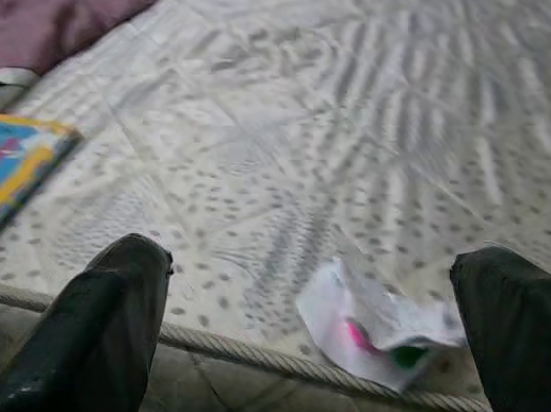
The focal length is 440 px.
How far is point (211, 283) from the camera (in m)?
0.286
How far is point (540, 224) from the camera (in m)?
0.321
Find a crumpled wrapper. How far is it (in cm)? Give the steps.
Location: (379, 328)
Endpoints: (303, 287), (434, 355)
Span in the image = sqrt((434 - 303)**2 + (355 - 287)**2) = 148 px
Actual span ~ 8.5 cm
Depth = focal length * actual span / span in the image = 440 * 8.5 / 148 = 25.3 cm
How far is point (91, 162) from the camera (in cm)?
38.2
